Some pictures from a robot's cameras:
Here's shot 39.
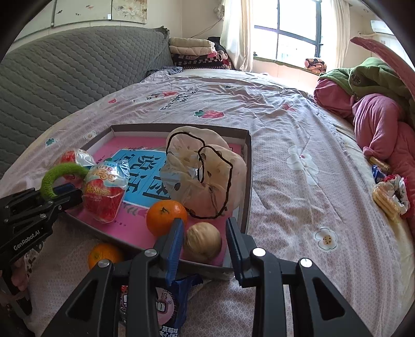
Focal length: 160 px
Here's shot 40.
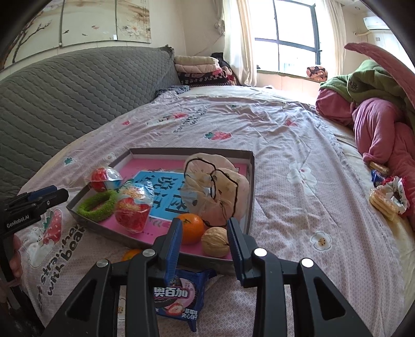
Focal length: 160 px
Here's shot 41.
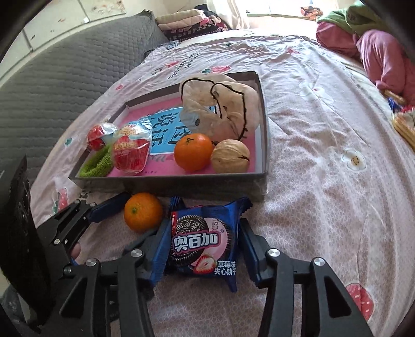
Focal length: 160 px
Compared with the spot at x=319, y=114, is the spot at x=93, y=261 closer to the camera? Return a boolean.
true
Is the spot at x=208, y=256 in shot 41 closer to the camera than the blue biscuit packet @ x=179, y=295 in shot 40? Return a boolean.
true
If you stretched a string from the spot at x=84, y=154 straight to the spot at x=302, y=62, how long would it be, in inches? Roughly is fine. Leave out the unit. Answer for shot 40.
148
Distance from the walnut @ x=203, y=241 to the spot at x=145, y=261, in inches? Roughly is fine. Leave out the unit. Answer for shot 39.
2
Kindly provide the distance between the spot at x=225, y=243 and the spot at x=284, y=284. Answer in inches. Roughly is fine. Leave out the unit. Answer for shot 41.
2
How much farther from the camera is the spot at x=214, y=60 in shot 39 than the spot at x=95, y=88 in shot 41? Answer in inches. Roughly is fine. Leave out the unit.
31
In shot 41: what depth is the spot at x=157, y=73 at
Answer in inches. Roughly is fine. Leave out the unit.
18
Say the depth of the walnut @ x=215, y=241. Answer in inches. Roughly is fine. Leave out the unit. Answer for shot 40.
6
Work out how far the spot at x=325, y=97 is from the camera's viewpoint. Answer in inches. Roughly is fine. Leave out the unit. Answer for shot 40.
22
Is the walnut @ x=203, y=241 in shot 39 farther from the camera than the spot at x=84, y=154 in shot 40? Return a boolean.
false
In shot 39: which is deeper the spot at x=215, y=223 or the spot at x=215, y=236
spot at x=215, y=223
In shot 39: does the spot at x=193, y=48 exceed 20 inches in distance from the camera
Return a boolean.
true
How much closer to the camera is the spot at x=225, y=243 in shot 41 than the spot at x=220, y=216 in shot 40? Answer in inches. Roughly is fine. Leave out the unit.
4
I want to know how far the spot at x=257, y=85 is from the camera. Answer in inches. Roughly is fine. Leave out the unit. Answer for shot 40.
89
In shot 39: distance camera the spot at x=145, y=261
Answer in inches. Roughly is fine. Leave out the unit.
3
